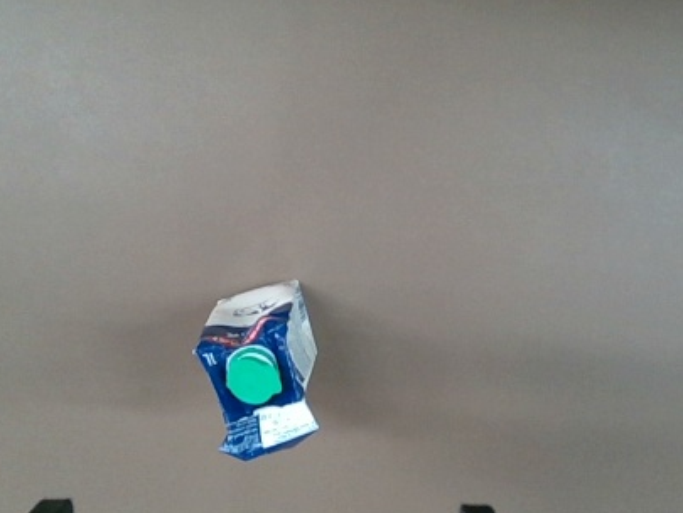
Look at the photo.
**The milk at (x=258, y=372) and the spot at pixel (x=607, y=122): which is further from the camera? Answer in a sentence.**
Between the spot at pixel (x=607, y=122) and the milk at (x=258, y=372), the one that lies farther from the camera is the spot at pixel (x=607, y=122).

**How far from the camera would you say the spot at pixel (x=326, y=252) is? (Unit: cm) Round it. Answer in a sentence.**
The camera is separated from the spot at pixel (x=326, y=252) by 57cm.

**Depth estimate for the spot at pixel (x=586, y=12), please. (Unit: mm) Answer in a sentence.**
The spot at pixel (x=586, y=12) appears at a camera distance of 561mm.

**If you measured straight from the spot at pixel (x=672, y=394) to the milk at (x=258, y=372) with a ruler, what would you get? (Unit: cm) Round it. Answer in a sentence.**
Going straight from the spot at pixel (x=672, y=394) to the milk at (x=258, y=372) covers 41cm.

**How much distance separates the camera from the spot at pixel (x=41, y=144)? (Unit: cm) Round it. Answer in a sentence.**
The distance from the camera to the spot at pixel (x=41, y=144) is 56cm.

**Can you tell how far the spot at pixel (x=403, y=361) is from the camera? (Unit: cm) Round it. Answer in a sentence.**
In camera coordinates, the spot at pixel (x=403, y=361) has a depth of 58cm.

